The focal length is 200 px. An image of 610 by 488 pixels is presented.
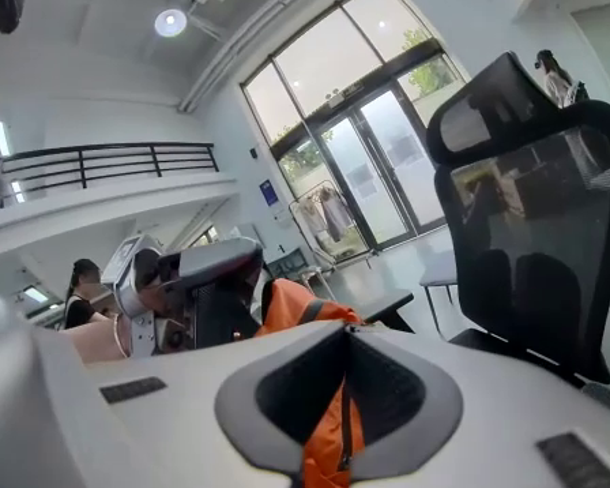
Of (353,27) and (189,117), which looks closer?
(353,27)

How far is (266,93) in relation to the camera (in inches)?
129.49

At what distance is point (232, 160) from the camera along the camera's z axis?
376.7 centimetres

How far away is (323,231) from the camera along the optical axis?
10.751 ft

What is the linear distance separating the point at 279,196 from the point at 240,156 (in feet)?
3.775

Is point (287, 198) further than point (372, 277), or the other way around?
point (287, 198)

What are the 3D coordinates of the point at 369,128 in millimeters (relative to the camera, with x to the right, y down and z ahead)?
(910, -1697, 2646)

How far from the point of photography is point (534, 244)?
217 mm

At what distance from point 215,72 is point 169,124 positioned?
4.264 feet

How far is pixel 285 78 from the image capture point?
118.76 inches

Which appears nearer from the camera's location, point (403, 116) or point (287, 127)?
point (403, 116)

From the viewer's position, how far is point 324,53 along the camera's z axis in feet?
8.370

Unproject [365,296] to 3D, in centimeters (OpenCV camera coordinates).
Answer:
(63.2, 57.2, 212.8)

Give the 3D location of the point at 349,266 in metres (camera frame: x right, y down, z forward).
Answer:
(0.723, 0.381, 3.367)

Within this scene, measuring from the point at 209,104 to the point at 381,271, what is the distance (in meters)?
4.633

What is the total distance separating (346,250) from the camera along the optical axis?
3.428m

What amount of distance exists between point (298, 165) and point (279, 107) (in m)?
1.143

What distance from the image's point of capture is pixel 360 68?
7.825 feet

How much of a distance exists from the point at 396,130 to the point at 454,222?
274.2 cm

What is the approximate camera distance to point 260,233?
3.939 metres

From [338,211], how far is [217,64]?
11.496 ft
